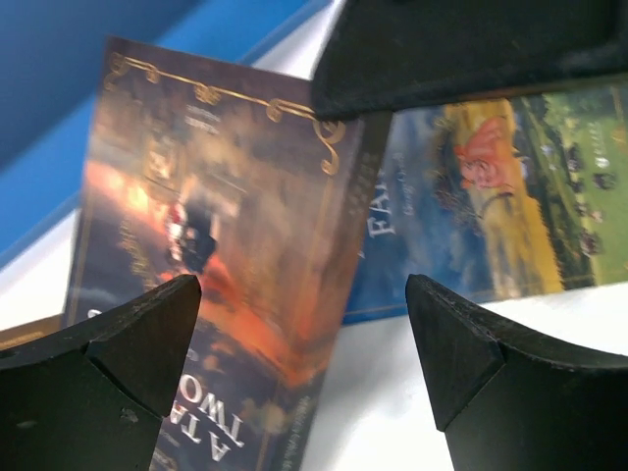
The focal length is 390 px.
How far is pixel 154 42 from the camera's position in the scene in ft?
0.803

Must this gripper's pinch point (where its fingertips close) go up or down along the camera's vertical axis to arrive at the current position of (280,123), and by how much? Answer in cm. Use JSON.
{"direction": "up", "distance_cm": 5.5}

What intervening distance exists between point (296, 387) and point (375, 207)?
0.377 ft

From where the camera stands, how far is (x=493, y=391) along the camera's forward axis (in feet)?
0.263

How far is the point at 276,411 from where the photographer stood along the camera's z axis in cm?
13.7

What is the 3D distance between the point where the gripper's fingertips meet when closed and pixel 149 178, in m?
0.084

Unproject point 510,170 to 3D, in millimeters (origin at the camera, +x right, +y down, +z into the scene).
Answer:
(103, -38, 203)

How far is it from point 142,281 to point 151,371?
79 mm

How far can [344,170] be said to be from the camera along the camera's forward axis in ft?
0.369

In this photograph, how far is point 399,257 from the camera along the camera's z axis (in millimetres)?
212

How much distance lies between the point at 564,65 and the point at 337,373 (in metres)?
0.191

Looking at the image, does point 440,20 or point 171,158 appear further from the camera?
point 171,158

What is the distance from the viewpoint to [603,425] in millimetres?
54

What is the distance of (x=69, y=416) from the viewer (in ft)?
0.241

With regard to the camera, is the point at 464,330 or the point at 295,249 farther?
the point at 295,249

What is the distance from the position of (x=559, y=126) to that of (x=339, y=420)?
7.87 inches

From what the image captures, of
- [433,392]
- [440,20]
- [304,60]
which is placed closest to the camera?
[440,20]

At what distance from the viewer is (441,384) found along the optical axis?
0.113 meters

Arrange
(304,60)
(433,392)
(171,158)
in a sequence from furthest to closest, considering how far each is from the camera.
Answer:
(304,60), (171,158), (433,392)

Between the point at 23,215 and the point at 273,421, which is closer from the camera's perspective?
the point at 273,421

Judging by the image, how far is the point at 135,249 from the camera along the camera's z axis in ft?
0.591

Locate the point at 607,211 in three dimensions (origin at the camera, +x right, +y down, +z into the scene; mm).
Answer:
(148, -15, 194)

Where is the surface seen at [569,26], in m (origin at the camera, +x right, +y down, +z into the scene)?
(0.040, -0.034, 0.061)

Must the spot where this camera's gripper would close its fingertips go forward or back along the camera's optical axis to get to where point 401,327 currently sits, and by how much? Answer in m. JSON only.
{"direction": "forward", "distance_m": 0.065}

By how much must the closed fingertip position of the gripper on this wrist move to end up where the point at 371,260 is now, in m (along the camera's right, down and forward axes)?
(0.036, -0.005, 0.066)

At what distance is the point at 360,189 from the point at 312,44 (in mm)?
165

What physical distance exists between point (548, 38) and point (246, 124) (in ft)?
0.312
